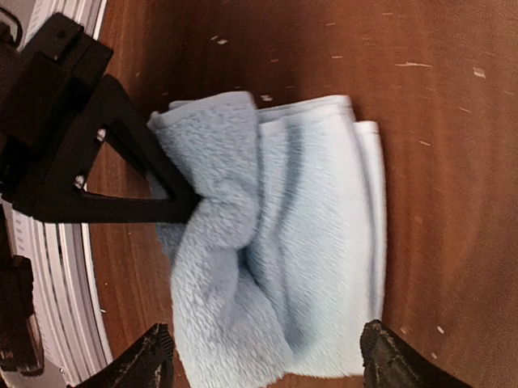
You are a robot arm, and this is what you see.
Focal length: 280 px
Please report the left/right offset of the light-blue towel at x=278, y=256 from the gripper. -> Right: 6 mm
Work out how far the light-blue towel at x=278, y=256 is from the camera's viewpoint. -> ~145 mm
